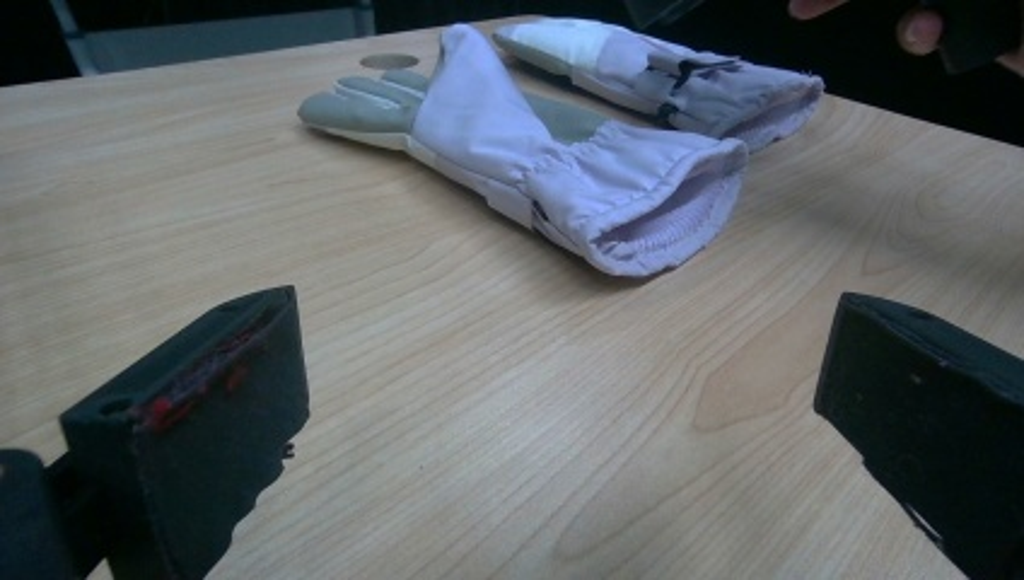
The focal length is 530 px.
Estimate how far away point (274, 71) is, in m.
0.42
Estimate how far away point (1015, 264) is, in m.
0.23
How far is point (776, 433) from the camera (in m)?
0.16
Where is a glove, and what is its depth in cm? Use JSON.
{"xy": [723, 97], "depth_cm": 31.3}
